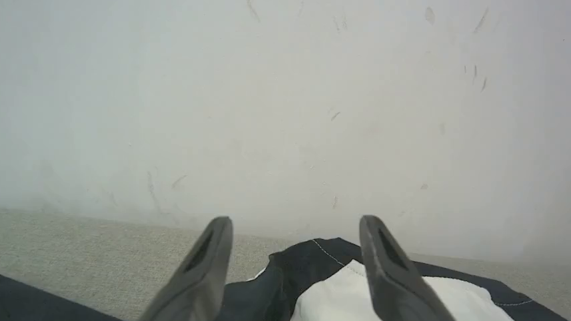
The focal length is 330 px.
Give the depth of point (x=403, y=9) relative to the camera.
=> 38.2 centimeters.
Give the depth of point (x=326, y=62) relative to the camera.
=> 40.7 centimeters.
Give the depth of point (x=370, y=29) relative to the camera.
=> 39.1 centimeters.
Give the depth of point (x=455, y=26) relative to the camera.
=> 38.7 centimeters.
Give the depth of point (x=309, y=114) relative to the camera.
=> 43.4 centimeters.
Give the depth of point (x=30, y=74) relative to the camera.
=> 42.0 centimeters.
